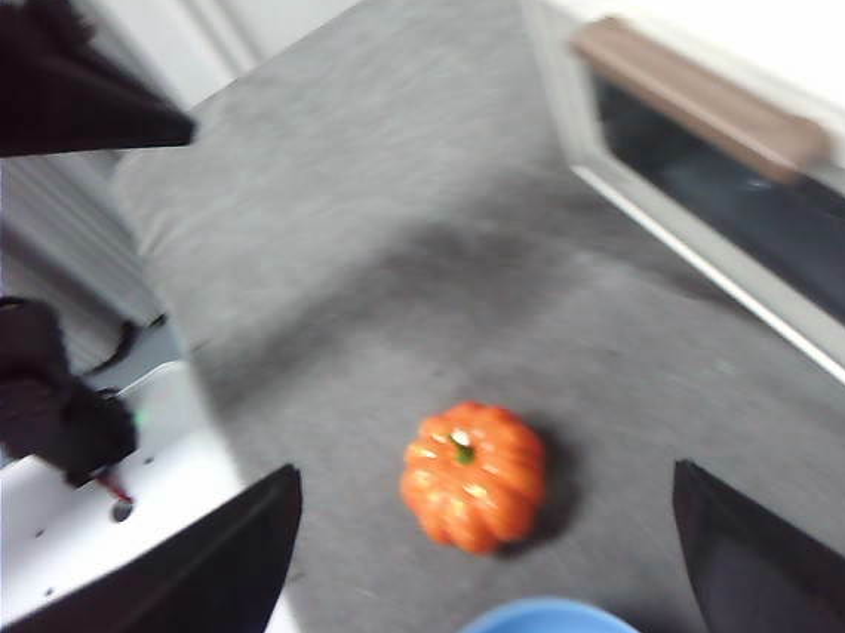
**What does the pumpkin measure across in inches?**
3.4 inches

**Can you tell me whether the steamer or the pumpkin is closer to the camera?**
the steamer

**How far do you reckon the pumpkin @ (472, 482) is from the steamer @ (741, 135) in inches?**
8.6 inches

